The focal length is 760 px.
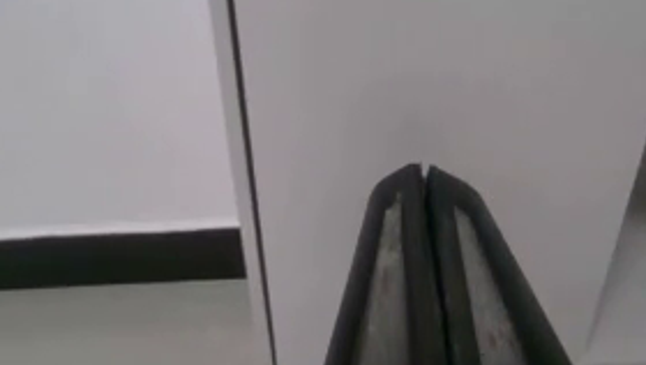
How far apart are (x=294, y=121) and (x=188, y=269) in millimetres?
451

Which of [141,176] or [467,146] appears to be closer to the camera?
[467,146]

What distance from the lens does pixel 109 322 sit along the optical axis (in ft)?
2.653

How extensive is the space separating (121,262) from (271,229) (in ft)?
1.335

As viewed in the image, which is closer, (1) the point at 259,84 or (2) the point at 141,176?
(1) the point at 259,84

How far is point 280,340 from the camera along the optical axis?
0.531m

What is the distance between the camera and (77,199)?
2.580 feet

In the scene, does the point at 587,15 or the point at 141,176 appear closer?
the point at 587,15

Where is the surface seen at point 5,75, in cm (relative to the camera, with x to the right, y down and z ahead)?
(-28.4, -9.6, 70.3)

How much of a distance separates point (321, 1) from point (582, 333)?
1.102 feet

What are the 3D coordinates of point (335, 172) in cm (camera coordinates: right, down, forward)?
(0.8, -0.6, 44.2)

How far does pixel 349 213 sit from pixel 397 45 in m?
0.114

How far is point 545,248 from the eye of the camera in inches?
19.56

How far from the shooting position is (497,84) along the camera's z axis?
414mm

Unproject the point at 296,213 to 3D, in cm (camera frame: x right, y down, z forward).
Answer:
(-1.6, 1.9, 45.8)

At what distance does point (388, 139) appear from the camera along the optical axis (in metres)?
0.432

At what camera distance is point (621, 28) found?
1.307 feet

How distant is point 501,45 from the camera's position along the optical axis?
1.312ft

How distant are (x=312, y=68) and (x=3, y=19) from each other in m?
0.390

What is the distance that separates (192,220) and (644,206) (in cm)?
45.9

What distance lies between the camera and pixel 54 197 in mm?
783
